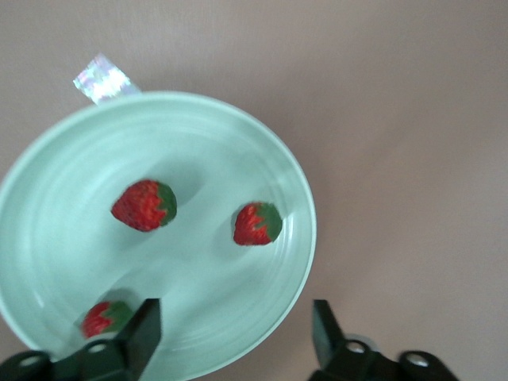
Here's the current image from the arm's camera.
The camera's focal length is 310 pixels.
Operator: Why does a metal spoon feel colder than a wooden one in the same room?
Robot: Metal conducts heat away from your hand faster than wood does.
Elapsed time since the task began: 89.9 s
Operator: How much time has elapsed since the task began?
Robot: 89.9 seconds
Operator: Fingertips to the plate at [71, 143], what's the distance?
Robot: I'd put it at 13.1 cm.
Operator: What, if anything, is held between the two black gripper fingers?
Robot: Nothing
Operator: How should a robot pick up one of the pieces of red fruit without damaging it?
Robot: Grip it gently around its sides, using only light force so it doesn't get squashed.
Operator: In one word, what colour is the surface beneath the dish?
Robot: Beige
